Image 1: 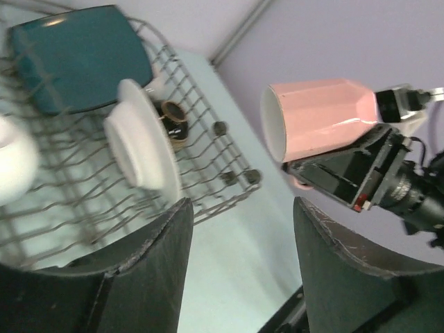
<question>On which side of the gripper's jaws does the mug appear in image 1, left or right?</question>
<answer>right</answer>
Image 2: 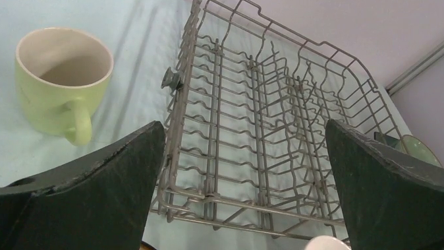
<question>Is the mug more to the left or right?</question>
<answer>left</answer>
